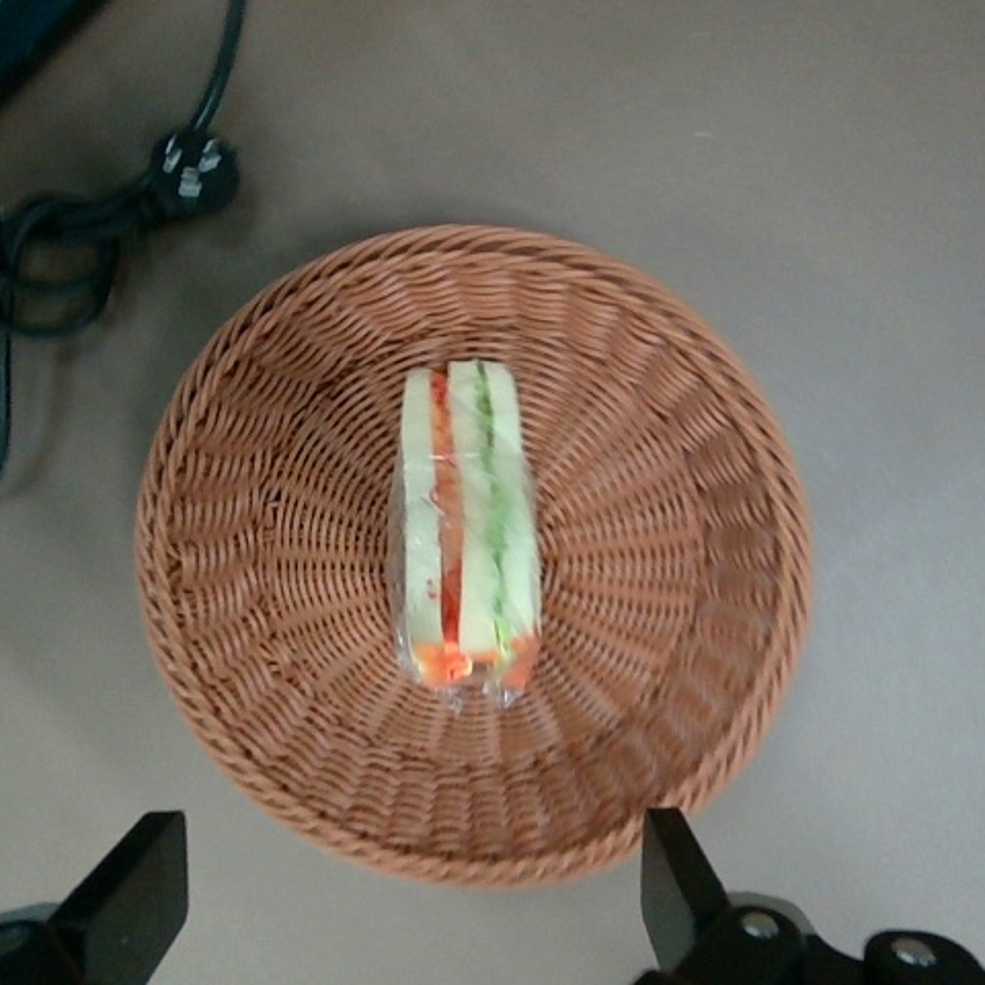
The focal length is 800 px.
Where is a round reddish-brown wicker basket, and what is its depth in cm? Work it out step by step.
Location: (672, 514)
Edge pixels: (200, 737), (744, 370)
Span in the image = √((744 − 200)² + (737 − 370)²) = 656 px
Physical span ≈ 28.9 cm
Distance from the camera = focal length × physical span ÷ span in the image = 800 × 28.9 ÷ 656 = 35.2 cm
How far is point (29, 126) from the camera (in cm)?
37.2
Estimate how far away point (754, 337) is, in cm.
37.0
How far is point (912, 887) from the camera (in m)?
0.412
